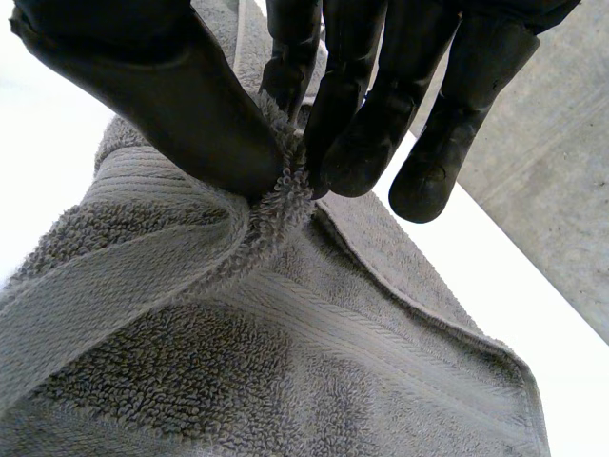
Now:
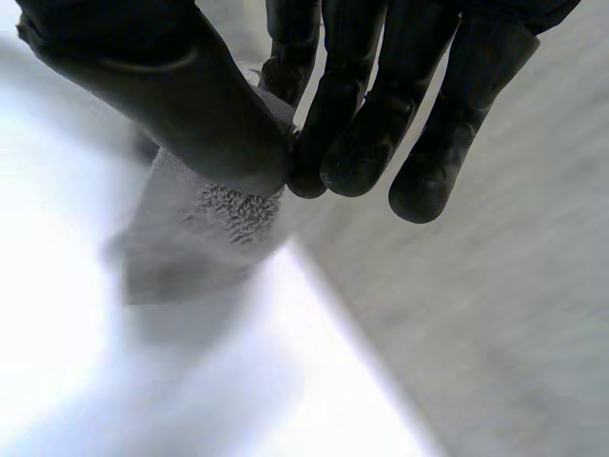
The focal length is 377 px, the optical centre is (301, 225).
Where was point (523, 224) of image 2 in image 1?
out of view
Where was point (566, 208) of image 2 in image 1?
out of view
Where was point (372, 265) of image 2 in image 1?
[587, 217]
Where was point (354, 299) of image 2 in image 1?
[563, 253]
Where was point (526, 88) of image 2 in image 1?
out of view
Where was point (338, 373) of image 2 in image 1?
[567, 322]
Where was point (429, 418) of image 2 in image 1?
out of view
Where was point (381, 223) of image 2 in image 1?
[598, 174]
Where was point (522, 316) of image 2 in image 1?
out of view
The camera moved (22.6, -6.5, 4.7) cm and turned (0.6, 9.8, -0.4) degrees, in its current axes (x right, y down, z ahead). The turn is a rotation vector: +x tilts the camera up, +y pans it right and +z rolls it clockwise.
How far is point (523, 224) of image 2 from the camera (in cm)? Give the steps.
In image 1: out of view, so can't triangulate
Depth ~ 48.2 cm
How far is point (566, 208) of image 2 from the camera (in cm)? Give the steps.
In image 1: out of view, so can't triangulate
Depth ~ 45.8 cm
